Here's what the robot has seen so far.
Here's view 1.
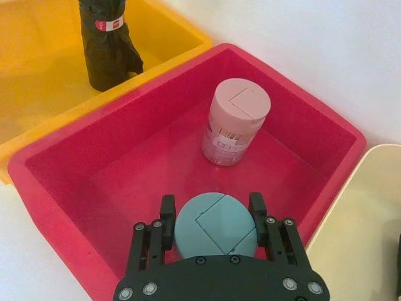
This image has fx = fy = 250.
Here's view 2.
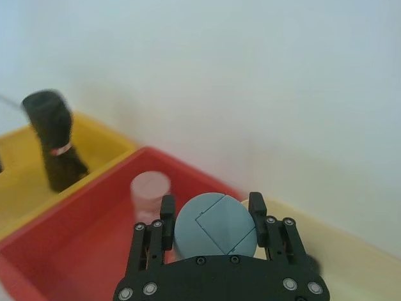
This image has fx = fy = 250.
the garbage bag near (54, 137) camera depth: 325 millimetres
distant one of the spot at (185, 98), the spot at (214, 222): the spot at (185, 98)
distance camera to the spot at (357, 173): 280 millimetres
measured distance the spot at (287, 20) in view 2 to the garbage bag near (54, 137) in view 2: 306 millimetres
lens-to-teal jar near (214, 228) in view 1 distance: 131 millimetres
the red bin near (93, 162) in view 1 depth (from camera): 221 millimetres
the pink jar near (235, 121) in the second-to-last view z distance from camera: 205 millimetres
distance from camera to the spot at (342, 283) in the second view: 336 millimetres
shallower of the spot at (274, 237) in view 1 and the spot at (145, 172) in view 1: the spot at (274, 237) in view 1
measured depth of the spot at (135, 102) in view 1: 211 millimetres
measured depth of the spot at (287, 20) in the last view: 240 millimetres
